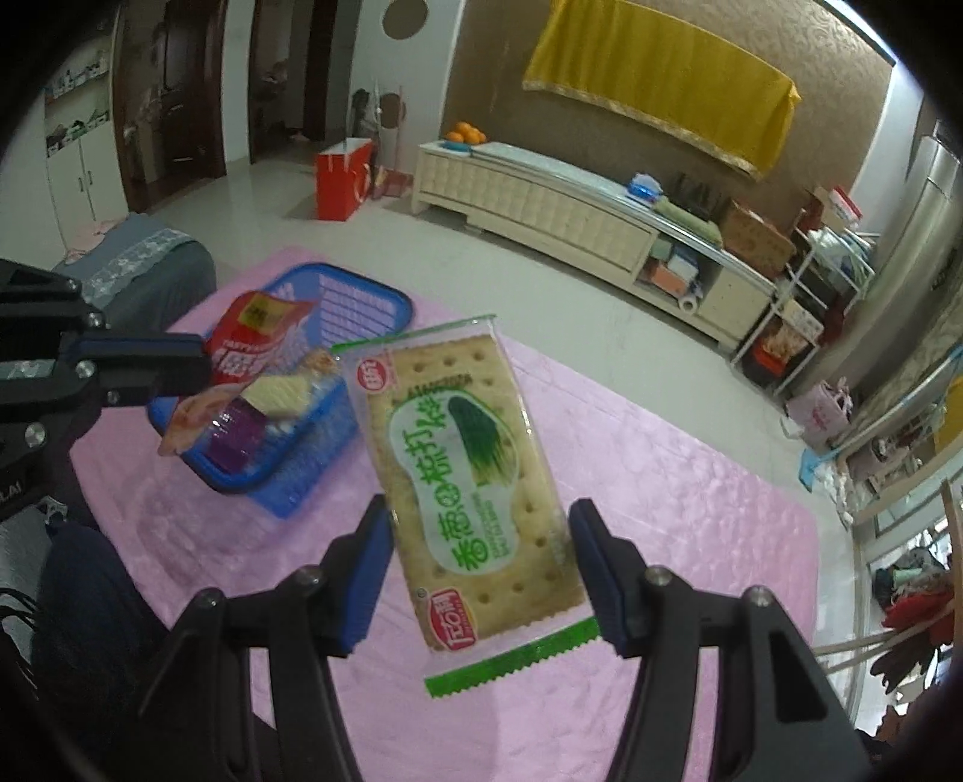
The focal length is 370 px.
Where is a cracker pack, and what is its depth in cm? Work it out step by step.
Pixel: (467, 476)
Opposite edges: (388, 502), (545, 454)
Size in the image = sqrt((545 - 388)**2 + (502 - 454)**2) = 164 px
Physical size ~ 5.5 cm
Distance from the camera = focal length * physical size / size in the image = 370 * 5.5 / 164 = 12.4 cm
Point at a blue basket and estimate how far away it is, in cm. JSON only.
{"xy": [362, 307], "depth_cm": 39.8}
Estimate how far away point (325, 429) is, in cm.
29.5
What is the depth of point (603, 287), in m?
1.544
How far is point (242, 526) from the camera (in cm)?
31.2
